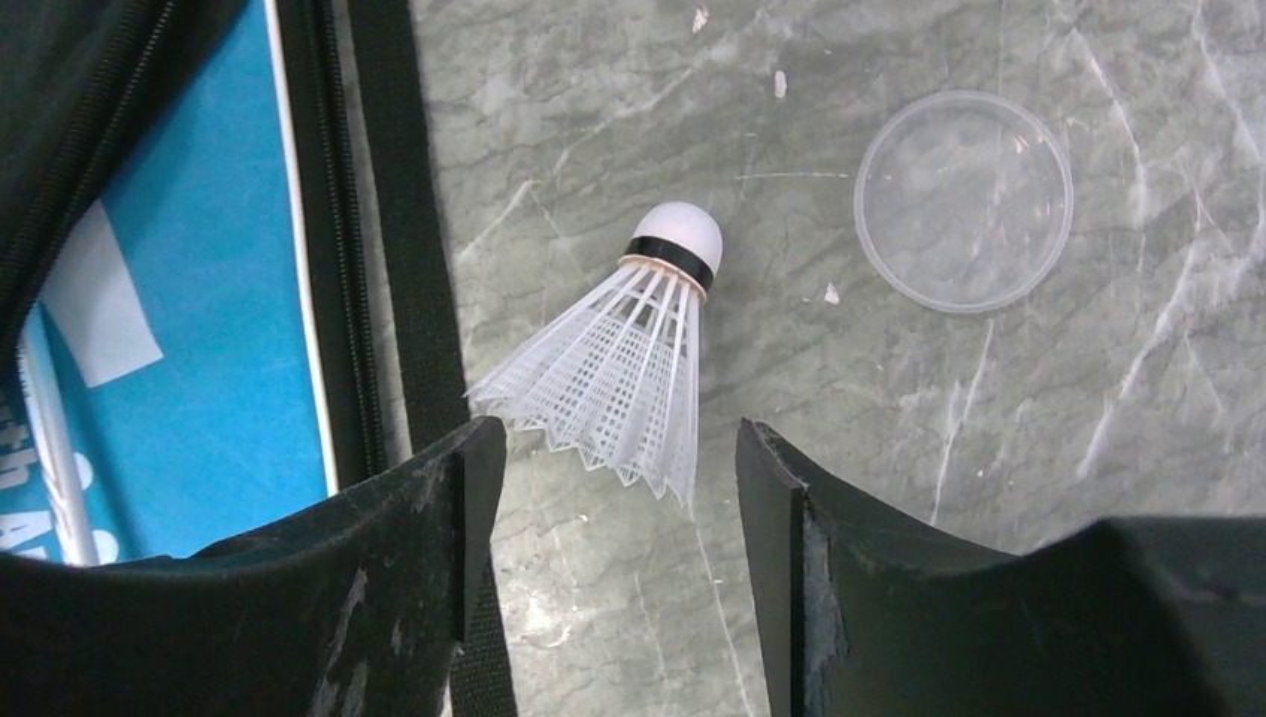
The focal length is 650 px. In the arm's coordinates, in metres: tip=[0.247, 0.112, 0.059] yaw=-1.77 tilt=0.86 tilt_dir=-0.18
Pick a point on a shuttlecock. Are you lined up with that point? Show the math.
Shuttlecock: pixel (594, 384)
Going straight down, the gripper lands at: (620, 434)
Error right in the picture: about -0.006 m
Error up in the picture: about 0.011 m
Picture right, in the arm's axes = (cos(yaw), sin(yaw)) = (cos(-1.77), sin(-1.77)) = (-0.198, -0.980)
Picture up, in the arm's axes = (-sin(yaw), cos(yaw)) = (0.980, -0.198)
Move = error right * picture right + error up * picture up = -0.006 * (-0.198, -0.980) + 0.011 * (0.980, -0.198) = (0.012, 0.004) m
Goal = tip + move = (0.247, 0.112) + (0.012, 0.004) = (0.259, 0.116) m
Distance to move = sqrt(0.012^2 + 0.004^2) = 0.013 m
Lined up (within 0.02 m)? 0.013 < 0.02, so yes
